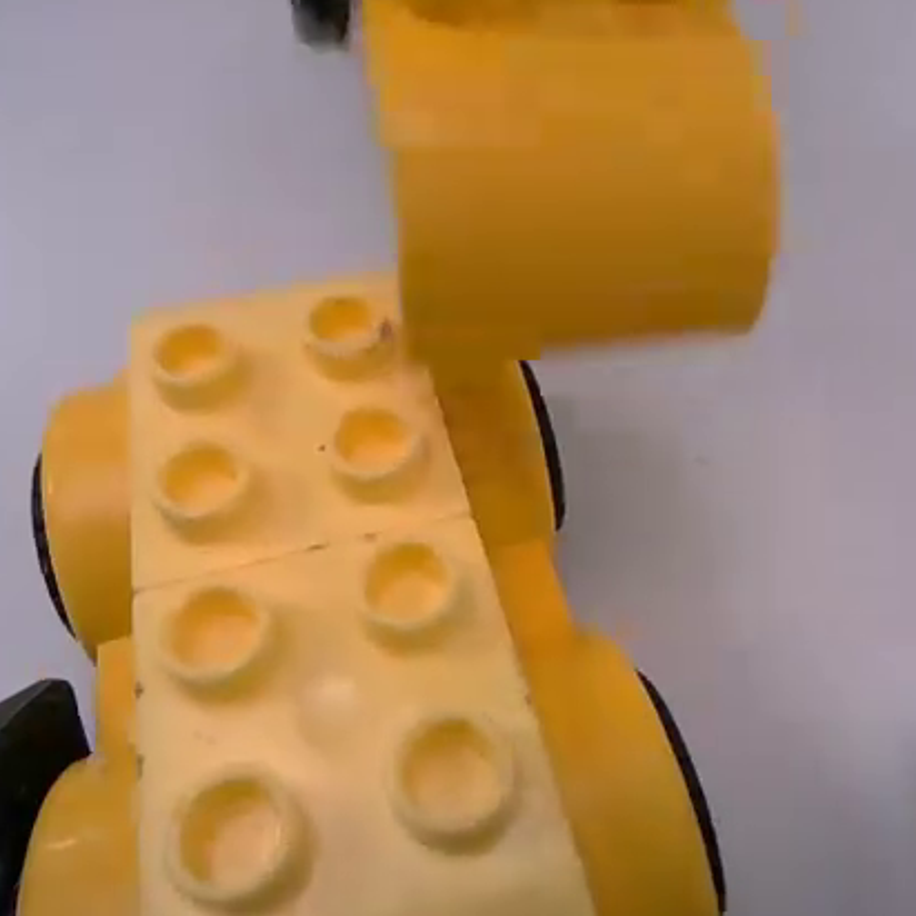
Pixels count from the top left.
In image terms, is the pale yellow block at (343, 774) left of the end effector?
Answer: yep
